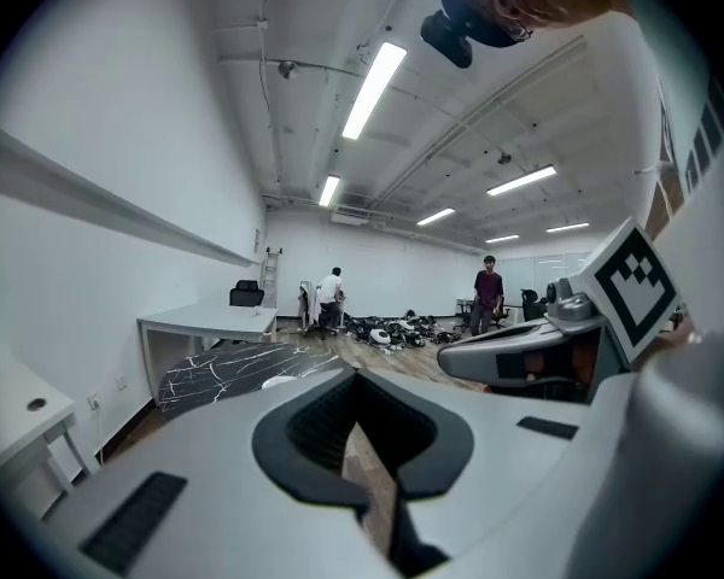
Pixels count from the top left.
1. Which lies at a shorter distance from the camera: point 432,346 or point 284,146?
Point 284,146.
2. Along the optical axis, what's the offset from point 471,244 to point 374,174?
-2.37m.
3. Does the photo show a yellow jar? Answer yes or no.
No.
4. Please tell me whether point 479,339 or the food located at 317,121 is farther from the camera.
I can't find the food in this picture.
